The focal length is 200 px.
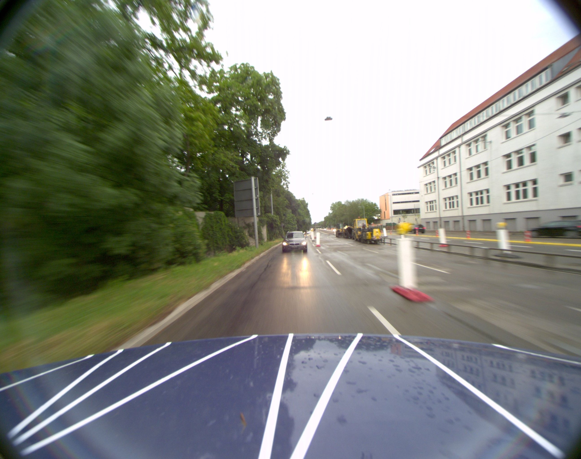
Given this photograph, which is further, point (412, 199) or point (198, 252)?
point (412, 199)

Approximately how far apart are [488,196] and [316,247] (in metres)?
27.2

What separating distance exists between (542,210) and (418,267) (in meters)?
25.1

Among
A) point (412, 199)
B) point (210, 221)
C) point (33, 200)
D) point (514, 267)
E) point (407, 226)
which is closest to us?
point (33, 200)

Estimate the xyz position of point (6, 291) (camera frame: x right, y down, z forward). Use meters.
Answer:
(-6.65, 1.38, 4.76)

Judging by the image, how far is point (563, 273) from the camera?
7009mm

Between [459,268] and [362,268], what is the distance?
148 inches

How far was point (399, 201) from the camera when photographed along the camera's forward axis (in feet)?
251

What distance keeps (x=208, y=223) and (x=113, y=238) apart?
10078 mm

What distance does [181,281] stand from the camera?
6022mm

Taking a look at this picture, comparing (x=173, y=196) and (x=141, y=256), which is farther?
(x=141, y=256)

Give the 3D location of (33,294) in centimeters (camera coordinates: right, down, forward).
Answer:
(-628, 152, 497)

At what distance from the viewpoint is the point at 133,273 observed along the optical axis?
691 cm

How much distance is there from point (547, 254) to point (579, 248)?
3.40 m

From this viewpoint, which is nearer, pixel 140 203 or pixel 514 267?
pixel 140 203

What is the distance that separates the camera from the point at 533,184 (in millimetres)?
22777

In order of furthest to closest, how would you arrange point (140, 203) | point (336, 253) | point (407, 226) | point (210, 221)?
1. point (407, 226)
2. point (210, 221)
3. point (336, 253)
4. point (140, 203)

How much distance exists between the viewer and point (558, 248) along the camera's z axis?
1111 centimetres

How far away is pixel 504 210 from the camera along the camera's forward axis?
2579 cm

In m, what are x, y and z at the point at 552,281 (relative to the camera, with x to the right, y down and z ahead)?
(8.13, 1.56, 6.36)

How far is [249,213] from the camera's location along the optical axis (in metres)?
16.7

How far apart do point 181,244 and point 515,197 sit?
35.8 meters

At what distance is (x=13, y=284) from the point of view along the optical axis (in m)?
4.81
